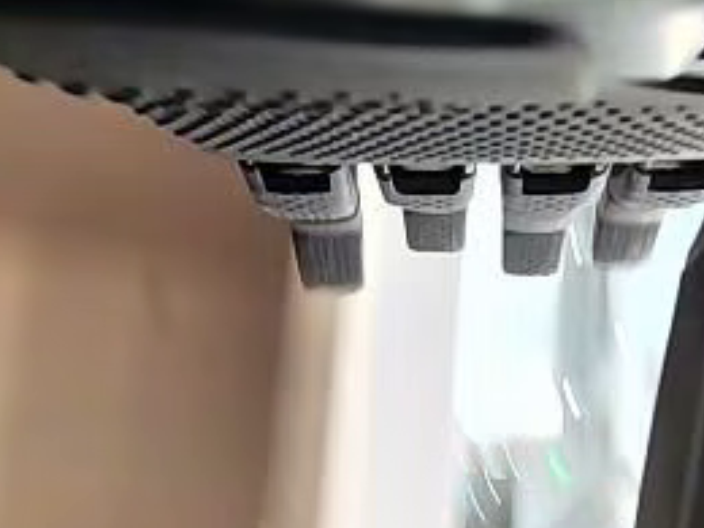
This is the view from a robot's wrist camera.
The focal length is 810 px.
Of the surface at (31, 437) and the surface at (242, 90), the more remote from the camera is the surface at (31, 437).
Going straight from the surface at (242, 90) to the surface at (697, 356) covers 0.041 m.
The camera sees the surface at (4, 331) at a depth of 0.588 m.
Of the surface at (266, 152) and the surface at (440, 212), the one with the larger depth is the surface at (440, 212).
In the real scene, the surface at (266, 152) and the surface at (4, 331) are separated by 0.544 m, point to point.
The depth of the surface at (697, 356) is 0.059 m.
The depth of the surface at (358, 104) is 0.071 m.
